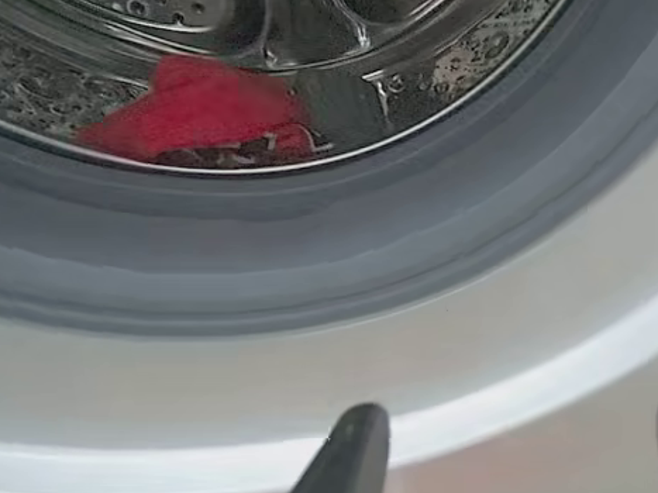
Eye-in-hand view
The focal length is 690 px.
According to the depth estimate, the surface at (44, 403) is 255 millimeters from the camera.
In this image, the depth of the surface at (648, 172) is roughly 213 millimeters.
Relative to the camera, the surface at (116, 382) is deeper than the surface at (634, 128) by 34 millimeters.
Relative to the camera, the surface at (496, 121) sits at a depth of 255 millimeters.
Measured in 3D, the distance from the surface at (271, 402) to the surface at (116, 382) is 52 millimeters.
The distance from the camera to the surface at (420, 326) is 245 millimeters.
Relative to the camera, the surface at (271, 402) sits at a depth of 266 millimeters.
